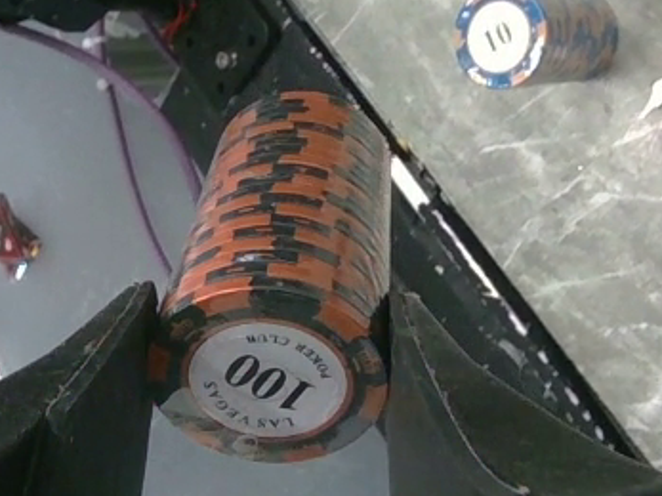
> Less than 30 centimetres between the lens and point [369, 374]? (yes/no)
Yes.
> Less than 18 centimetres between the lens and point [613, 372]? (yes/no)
No.
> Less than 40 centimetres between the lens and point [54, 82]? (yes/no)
No.
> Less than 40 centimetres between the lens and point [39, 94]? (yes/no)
No.
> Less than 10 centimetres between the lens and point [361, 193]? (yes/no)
No.
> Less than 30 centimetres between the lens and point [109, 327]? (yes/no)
Yes.
